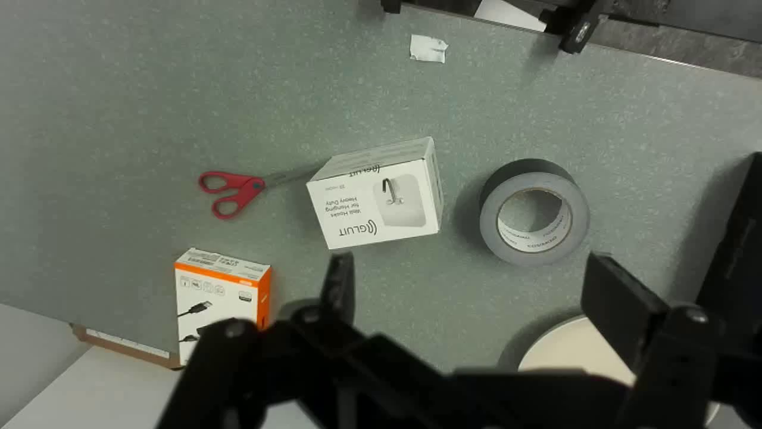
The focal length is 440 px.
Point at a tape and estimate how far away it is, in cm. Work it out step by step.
Location: (525, 248)
Opposite edges: (534, 159), (534, 266)
Apparent span = 266 − 159 = 107 px
Physical span ≈ 12.2 cm
Depth = focal length × physical span ÷ apparent span = 440 × 12.2 ÷ 107 = 50.2 cm
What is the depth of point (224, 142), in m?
0.59
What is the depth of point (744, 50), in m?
0.43
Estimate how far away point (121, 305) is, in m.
0.75
